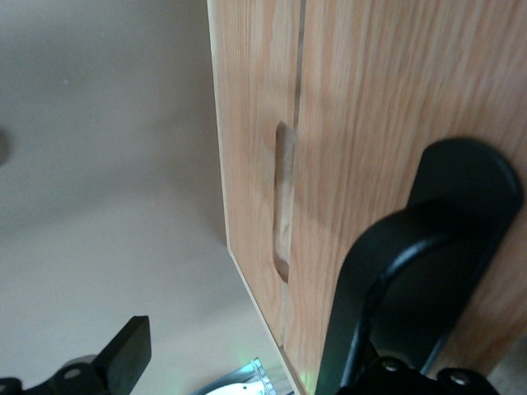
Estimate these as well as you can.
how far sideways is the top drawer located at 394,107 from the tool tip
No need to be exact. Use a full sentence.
Relative to the jaws, the side-to-side position of the top drawer located at 394,107 is 5 cm right.
